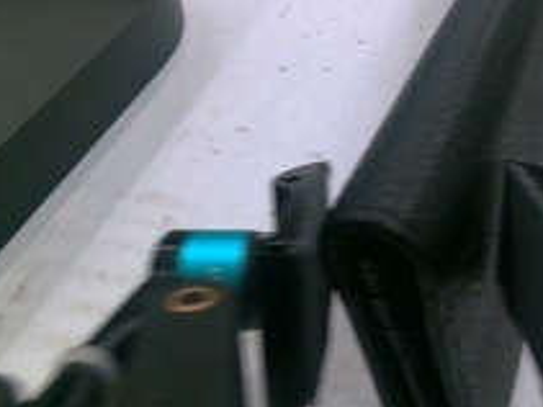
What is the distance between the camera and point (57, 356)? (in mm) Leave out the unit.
168
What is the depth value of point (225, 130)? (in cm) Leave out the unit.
22.6
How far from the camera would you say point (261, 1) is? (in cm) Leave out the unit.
28.8
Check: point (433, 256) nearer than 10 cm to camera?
yes
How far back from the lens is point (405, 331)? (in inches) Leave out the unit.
3.4
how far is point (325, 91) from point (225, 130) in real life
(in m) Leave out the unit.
0.047
